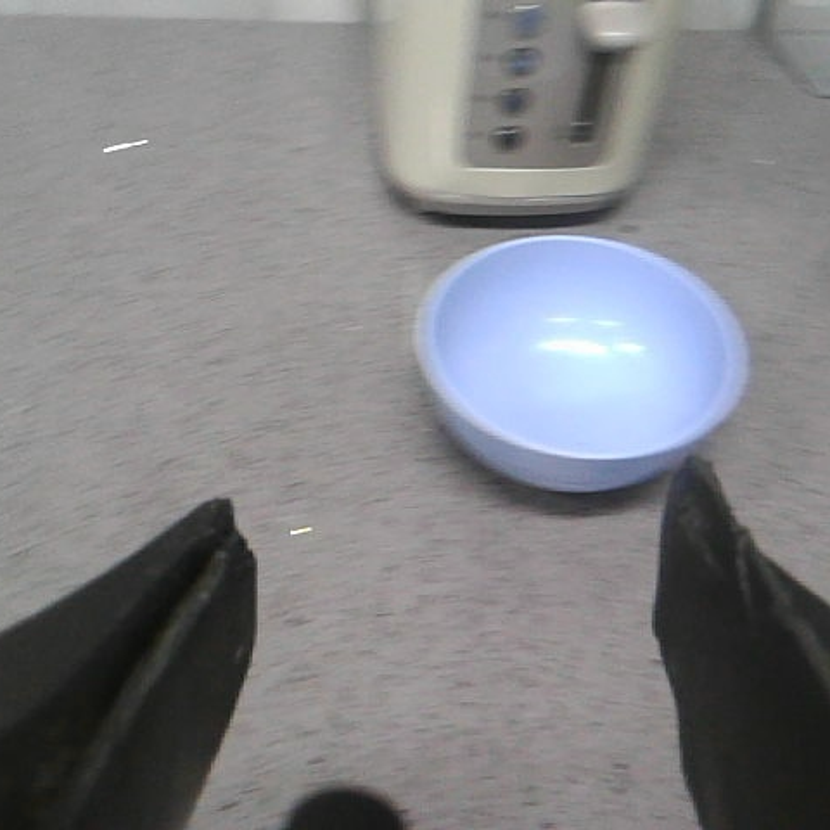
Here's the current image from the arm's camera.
### Could you tell me the width of the blue bowl at column 578, row 362?
about 0.132 meters

### How far back from the lens is the blue bowl at column 578, row 362?
about 0.404 meters

